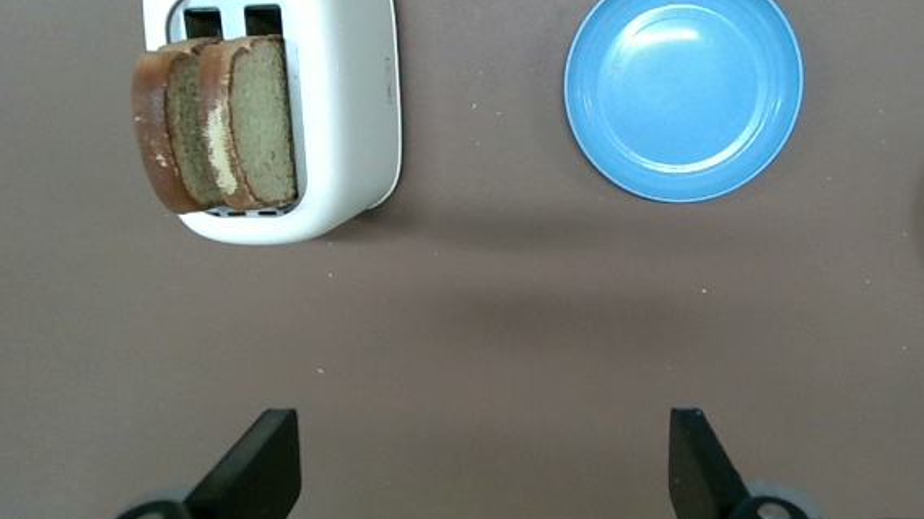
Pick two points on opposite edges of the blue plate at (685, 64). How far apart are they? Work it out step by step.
Physical size ≈ 19.7 cm
Opposite edges: (565, 82), (802, 82)
Size in the image = 802 − 565 = 237 px
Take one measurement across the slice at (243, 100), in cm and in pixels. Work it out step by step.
Physical size ≈ 10.1 cm
Opposite edges: (238, 39), (254, 209)
Size in the image = √((254 − 238)² + (209 − 39)²) = 171 px
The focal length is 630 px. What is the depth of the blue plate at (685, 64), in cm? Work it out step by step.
Distance = focal length × physical size / size in the image = 630 × 19.7 / 237 = 52.4 cm
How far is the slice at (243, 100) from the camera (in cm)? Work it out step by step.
Distance = focal length × physical size / size in the image = 630 × 10.1 / 171 = 37.2 cm
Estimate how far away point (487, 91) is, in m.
0.56
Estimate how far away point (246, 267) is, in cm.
61.1
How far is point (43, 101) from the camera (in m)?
0.60
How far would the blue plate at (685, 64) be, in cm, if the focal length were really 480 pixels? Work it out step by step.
Distance = focal length × physical size / size in the image = 480 × 19.7 / 237 = 39.9 cm
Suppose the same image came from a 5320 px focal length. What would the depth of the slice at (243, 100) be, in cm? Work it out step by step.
Distance = focal length × physical size / size in the image = 5320 × 10.1 / 171 = 314.2 cm
